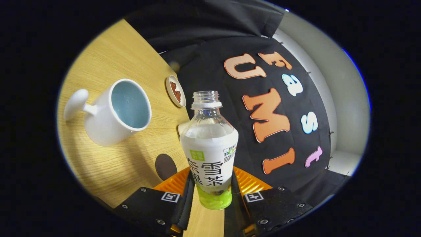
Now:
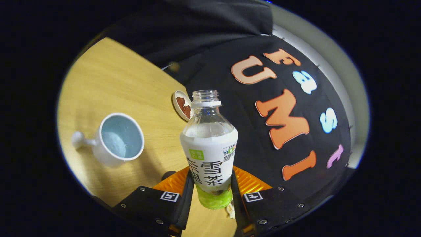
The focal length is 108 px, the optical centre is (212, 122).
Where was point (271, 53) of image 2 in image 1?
[266, 54]
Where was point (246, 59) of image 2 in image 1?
[241, 56]
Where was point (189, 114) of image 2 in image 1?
[180, 99]
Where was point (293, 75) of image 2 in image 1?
[282, 77]
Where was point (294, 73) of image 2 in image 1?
[283, 75]
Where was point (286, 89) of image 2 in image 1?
[273, 88]
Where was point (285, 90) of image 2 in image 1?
[272, 89]
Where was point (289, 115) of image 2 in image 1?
[273, 112]
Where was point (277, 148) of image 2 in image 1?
[259, 141]
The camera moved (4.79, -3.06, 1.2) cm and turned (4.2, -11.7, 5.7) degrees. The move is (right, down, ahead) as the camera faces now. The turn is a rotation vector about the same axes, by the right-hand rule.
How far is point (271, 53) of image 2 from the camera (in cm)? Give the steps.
In image 1: (266, 54)
Lens distortion: too large to triangulate
Depth ≈ 65.0 cm
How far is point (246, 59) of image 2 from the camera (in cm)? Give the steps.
In image 1: (241, 56)
Lens distortion: too large to triangulate
Depth ≈ 68.9 cm
